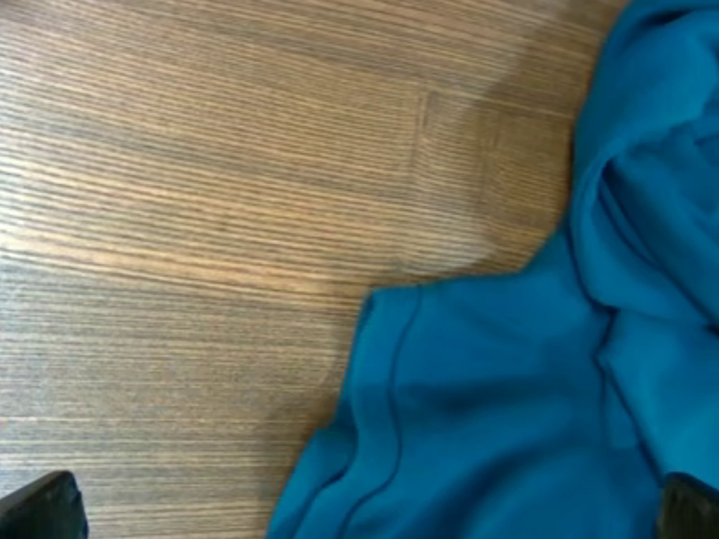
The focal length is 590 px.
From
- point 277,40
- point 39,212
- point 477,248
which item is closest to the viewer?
point 39,212

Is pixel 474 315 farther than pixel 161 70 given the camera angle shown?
Yes

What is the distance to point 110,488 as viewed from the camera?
0.748 feet

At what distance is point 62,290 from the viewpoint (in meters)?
0.221

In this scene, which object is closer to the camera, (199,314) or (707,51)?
(199,314)

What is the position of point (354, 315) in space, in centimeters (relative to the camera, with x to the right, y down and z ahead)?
(-0.2, 2.0, 25.5)

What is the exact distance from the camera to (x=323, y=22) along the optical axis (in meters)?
0.247

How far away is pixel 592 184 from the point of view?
0.797 ft

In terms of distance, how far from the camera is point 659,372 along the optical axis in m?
0.269

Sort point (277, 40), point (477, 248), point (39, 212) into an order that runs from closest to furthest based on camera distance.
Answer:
point (39, 212) → point (277, 40) → point (477, 248)

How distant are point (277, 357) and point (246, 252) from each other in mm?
45

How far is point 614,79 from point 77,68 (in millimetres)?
219

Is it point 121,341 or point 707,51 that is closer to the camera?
point 121,341

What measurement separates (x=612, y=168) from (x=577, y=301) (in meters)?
0.062

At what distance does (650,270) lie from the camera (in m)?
0.264

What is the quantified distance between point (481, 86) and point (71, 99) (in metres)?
0.169

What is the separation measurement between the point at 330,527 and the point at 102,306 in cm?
12.7

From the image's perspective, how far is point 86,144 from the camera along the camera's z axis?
0.222 meters

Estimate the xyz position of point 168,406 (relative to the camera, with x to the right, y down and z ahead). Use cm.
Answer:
(-7.6, 5.5, 23.4)

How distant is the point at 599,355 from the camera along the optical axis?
26.9 centimetres

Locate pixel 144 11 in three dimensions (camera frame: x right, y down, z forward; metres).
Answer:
(-0.081, -0.097, 0.227)

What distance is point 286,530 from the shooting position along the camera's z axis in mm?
241

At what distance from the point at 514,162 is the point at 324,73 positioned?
0.315ft
